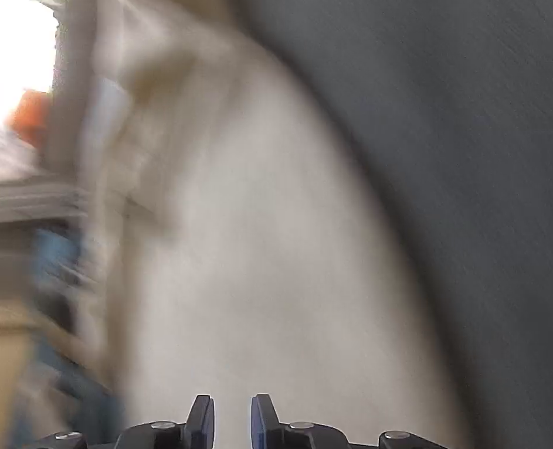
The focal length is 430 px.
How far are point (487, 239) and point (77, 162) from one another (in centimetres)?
194.7

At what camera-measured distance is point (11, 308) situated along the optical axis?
1.567m

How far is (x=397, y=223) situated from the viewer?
0.136 metres

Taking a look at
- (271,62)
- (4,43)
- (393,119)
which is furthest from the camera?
(4,43)

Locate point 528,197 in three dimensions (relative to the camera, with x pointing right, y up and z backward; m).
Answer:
(0.062, 0.009, -0.096)

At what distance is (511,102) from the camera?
0.329 feet

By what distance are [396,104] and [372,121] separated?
0.040 feet

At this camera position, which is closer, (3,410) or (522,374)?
(522,374)

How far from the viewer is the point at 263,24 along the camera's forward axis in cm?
21.9

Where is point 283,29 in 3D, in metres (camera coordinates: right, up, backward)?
(0.005, 0.096, -0.200)

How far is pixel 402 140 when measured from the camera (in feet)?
0.442

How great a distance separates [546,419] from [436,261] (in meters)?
0.055

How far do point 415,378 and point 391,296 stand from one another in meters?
0.027

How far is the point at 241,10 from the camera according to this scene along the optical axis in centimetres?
24.3

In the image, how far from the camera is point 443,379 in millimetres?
114

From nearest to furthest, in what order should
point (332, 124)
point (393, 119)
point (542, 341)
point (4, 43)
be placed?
1. point (542, 341)
2. point (393, 119)
3. point (332, 124)
4. point (4, 43)

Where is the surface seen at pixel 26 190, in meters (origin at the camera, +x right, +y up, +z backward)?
(-1.054, 0.182, -1.664)

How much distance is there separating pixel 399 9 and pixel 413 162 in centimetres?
5.5

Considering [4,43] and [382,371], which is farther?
[4,43]

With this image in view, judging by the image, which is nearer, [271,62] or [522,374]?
[522,374]

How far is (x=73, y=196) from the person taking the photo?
1.724m

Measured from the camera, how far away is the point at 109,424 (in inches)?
26.78
